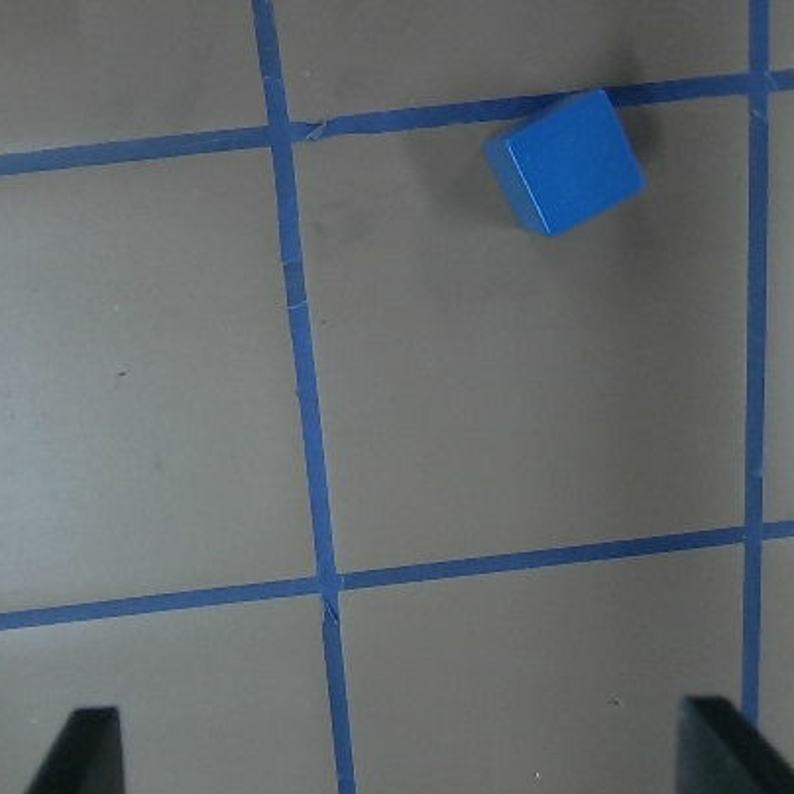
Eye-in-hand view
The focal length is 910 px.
- the blue block lateral position vs fingertips: 0.09 meters to the right
- fingertip plane to the blue block: 0.26 meters
